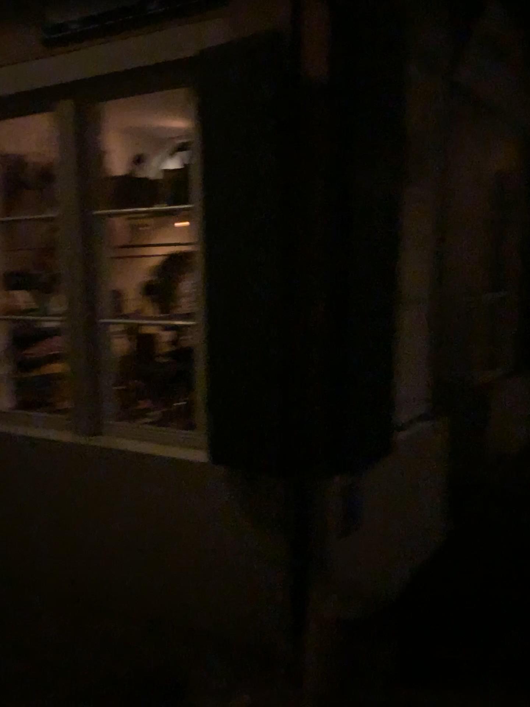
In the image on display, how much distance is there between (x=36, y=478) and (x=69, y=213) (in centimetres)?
127

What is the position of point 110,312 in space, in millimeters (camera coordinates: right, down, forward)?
(-711, -156, 2729)

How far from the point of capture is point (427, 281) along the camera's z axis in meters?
3.12

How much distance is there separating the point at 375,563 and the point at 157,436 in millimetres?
1079

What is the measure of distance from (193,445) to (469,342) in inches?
83.8

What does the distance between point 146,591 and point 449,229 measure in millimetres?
2612

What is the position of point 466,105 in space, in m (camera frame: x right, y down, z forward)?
(1.14, -1.35, 3.30)

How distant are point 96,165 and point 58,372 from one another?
1.12 metres

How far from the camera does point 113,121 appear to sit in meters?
4.16

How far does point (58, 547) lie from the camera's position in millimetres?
2818

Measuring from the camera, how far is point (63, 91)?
2.54m

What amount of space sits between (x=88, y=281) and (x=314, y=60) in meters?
1.33

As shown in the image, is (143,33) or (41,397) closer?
(143,33)

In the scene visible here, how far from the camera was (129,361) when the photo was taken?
2875 millimetres

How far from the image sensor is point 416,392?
3029 mm

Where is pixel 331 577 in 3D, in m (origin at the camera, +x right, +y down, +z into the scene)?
(0.25, 0.86, 2.19)

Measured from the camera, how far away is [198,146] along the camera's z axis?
86.5 inches

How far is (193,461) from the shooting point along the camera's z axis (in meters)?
2.41

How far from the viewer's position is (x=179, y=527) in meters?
2.48
